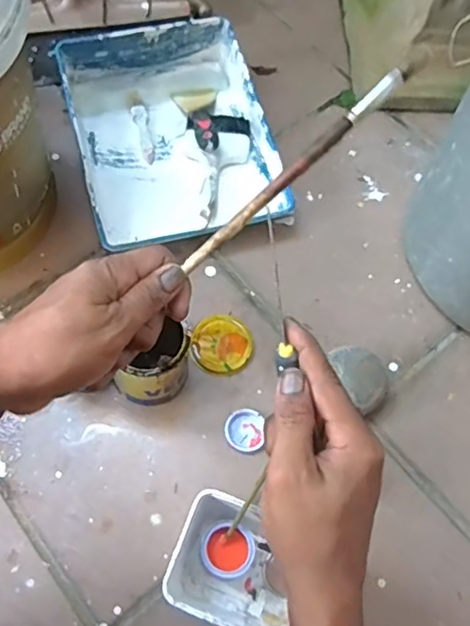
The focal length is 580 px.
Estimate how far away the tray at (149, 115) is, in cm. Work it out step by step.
Edge pixels: (150, 25), (202, 236)
Real size: about 33.0 cm
Size in pixels = sqrt((202 - 150)^2 + (236 - 25)^2) = 217 px
Distance = focal length * real size / size in pixels = 580 * 33.0 / 217 = 88.2 cm
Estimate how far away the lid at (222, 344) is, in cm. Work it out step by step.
Edge pixels: (191, 345), (254, 345)
Real size: about 8.3 cm
Size in pixels = 254 - 191 = 63 px
Distance = focal length * real size / size in pixels = 580 * 8.3 / 63 = 76.4 cm
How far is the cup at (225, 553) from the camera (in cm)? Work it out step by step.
Edge pixels: (228, 521), (228, 579)
Real size: about 6.3 cm
Size in pixels = 579 - 521 = 58 px
Distance = focal length * real size / size in pixels = 580 * 6.3 / 58 = 63.0 cm
